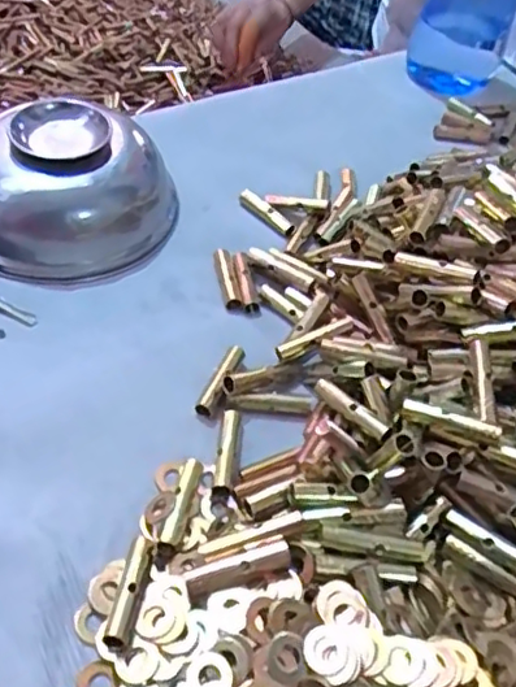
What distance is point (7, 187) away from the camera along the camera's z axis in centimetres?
40.8

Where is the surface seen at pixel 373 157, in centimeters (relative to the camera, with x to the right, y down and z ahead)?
(9.5, -15.3, 58.9)

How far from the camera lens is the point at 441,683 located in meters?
0.27

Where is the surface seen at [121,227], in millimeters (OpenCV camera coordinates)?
(-82, -69, 425)

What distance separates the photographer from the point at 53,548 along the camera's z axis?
0.999ft

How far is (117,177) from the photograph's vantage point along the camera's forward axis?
0.42 m

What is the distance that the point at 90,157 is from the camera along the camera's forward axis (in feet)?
1.32

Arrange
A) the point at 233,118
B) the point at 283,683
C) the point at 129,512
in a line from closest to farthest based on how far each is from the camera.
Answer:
the point at 283,683 < the point at 129,512 < the point at 233,118

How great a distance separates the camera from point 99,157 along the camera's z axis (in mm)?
407

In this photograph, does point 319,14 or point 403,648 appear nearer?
point 403,648

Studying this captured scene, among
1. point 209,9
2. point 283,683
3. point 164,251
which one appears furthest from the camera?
point 209,9

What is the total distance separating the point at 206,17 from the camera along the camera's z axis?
1.13 metres

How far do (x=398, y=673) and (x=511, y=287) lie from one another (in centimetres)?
19.0

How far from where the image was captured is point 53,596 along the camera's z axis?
293mm

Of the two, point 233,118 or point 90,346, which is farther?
point 233,118

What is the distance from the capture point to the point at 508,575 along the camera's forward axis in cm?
32.1

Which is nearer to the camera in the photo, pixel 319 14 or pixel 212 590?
pixel 212 590

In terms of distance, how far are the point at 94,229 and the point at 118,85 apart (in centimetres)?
51.7

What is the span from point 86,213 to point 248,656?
0.25m

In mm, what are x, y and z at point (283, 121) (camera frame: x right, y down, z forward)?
(21, -176, 558)

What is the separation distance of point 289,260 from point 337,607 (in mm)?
204

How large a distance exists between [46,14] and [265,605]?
894 mm
